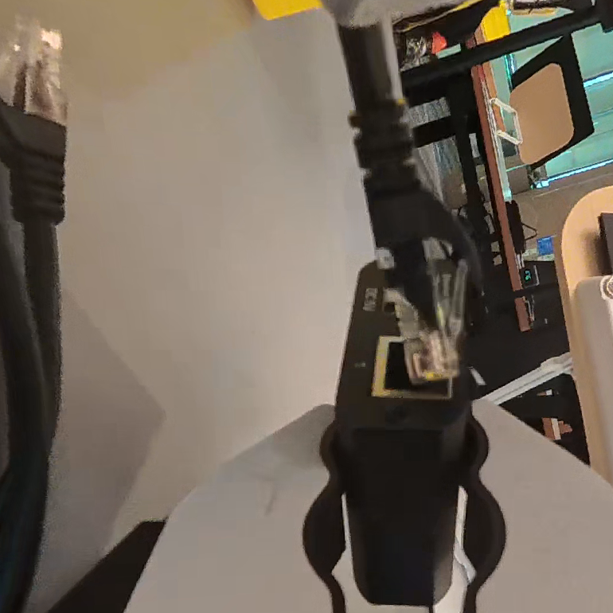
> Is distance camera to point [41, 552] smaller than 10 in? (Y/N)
Y.
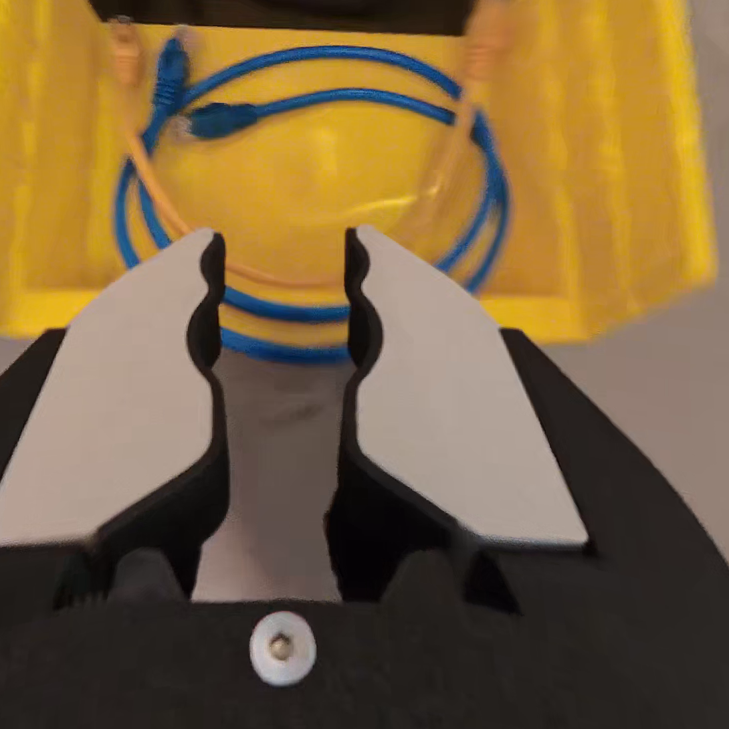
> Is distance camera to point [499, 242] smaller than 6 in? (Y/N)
N.
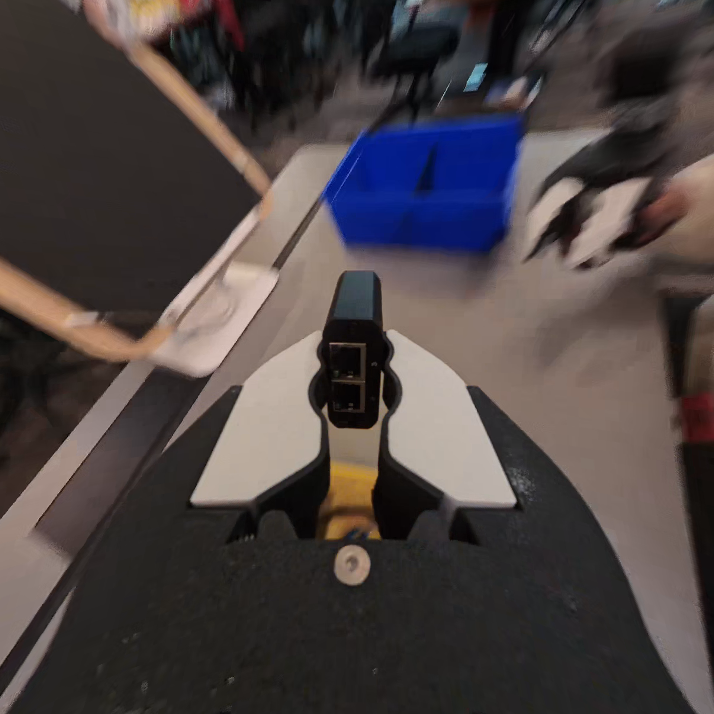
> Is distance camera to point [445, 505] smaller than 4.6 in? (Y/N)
Y.
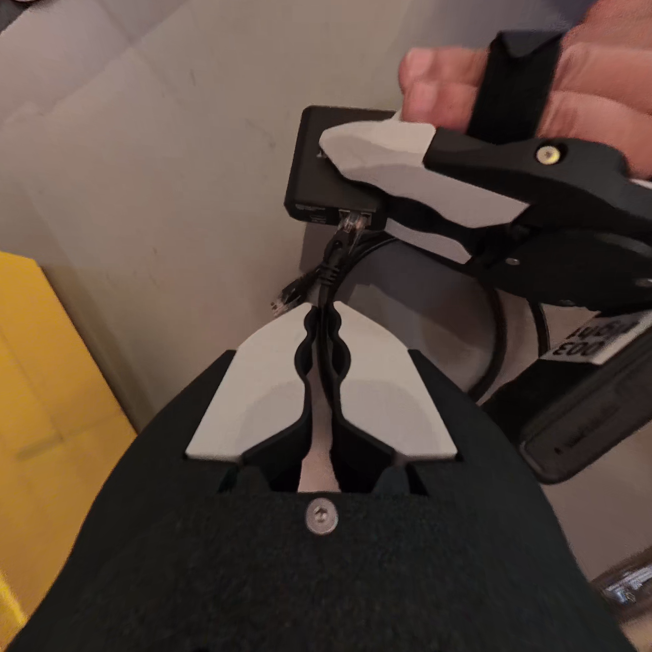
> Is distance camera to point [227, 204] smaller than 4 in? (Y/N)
N.
